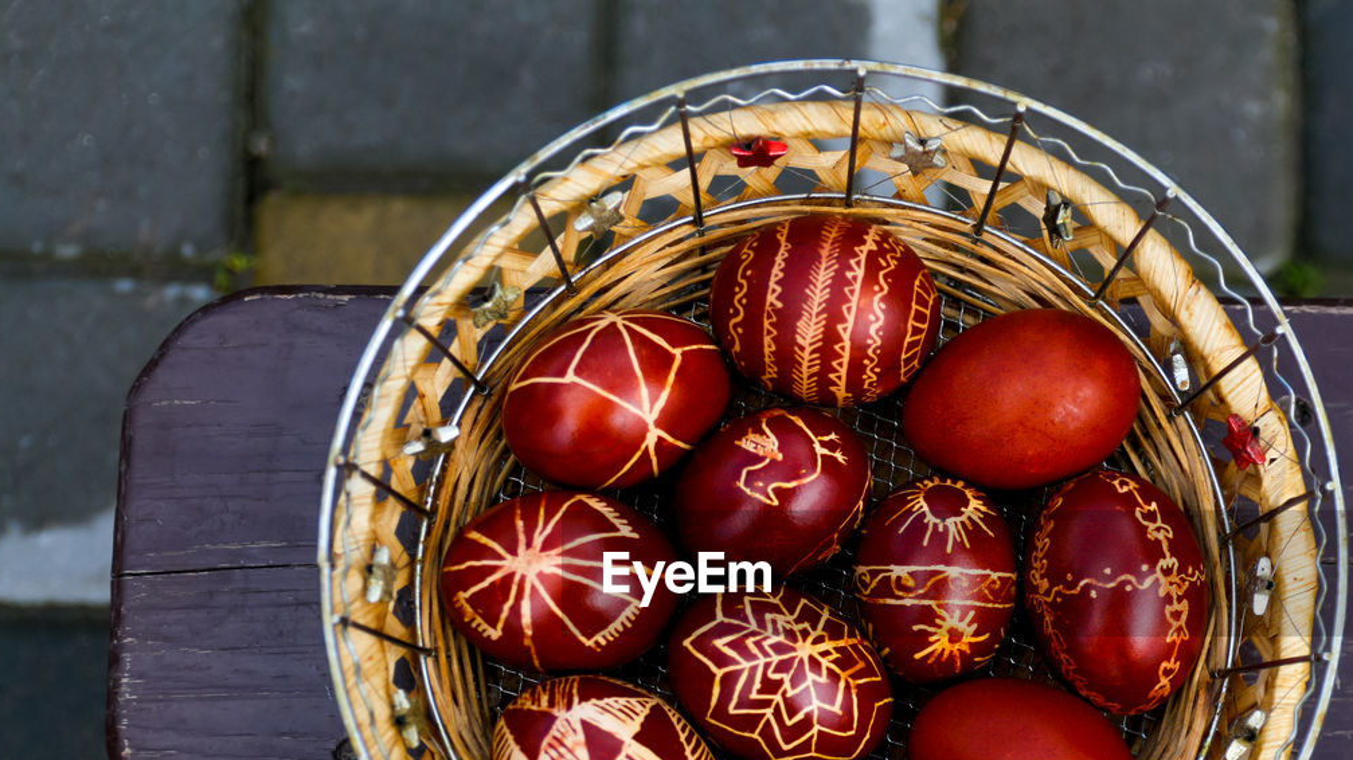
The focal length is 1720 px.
**Question:** The egg with swirl design at (1118, 590) width?
**Answer:** 4.3cm

**Question:** The egg with sunburst motif at (555, 582) width?
**Answer:** 4.2cm

**Question:** What's the depth of the wicker basket at (981, 261) in this frame?
**Answer:** 43.3cm

